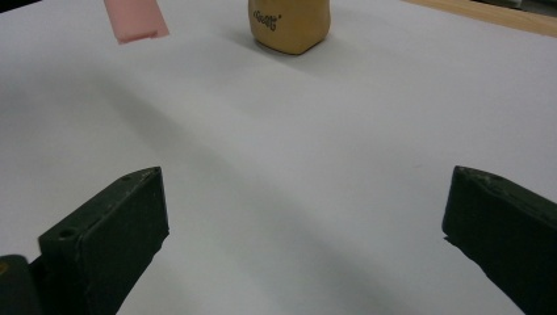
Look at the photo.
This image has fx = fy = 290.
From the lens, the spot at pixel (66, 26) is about 0.377 m away.
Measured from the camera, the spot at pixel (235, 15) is 0.358 m away.
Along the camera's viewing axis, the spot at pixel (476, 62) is 0.254 m out.
